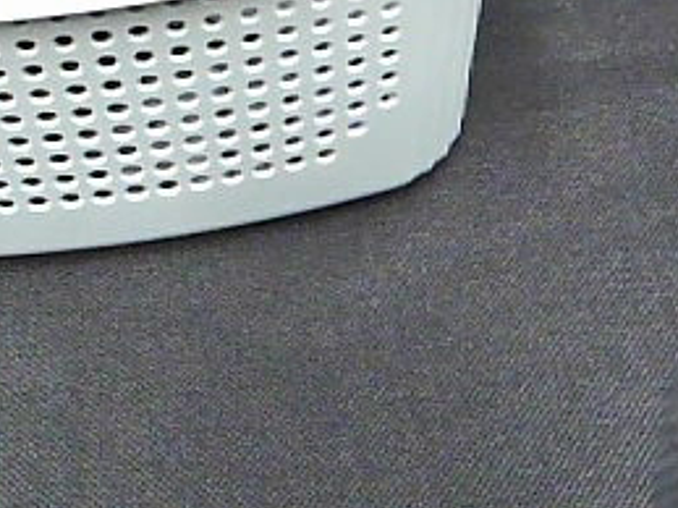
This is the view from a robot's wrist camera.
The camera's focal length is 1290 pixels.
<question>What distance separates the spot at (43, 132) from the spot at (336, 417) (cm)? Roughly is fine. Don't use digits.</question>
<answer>twelve centimetres</answer>
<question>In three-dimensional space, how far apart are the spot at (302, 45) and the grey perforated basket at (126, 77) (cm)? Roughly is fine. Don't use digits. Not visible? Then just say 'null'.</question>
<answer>five centimetres</answer>
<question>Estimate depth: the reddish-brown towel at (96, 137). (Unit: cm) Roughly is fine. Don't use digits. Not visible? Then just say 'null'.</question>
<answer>null</answer>
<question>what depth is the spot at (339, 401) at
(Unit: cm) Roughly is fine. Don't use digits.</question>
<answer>forty centimetres</answer>
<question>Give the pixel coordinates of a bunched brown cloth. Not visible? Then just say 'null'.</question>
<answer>null</answer>
